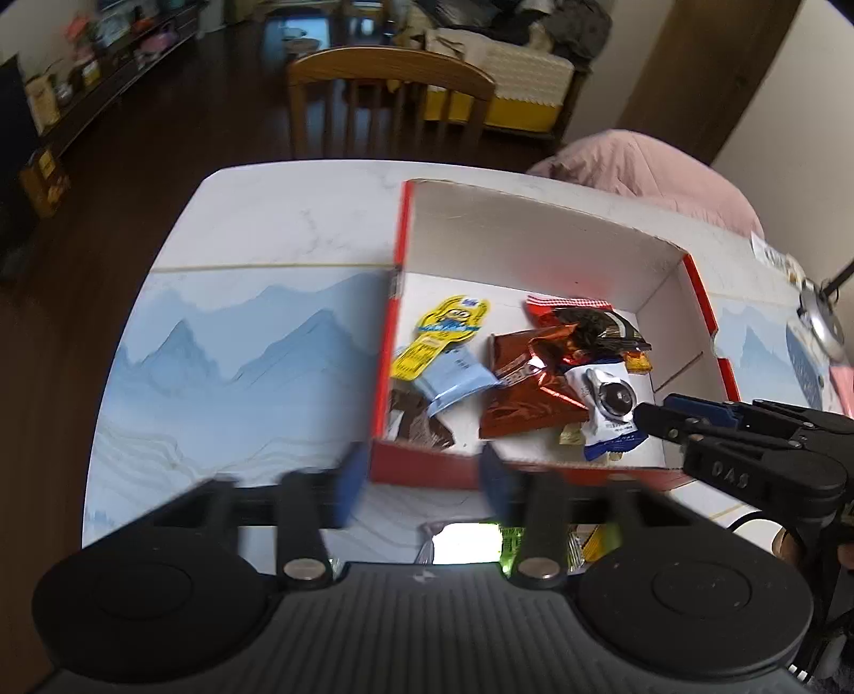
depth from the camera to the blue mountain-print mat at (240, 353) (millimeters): 311
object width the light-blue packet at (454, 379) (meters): 0.050
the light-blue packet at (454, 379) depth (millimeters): 284
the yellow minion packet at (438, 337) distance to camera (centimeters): 31.8
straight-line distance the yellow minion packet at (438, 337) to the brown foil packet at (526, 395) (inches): 3.4
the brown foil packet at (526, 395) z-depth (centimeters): 27.6
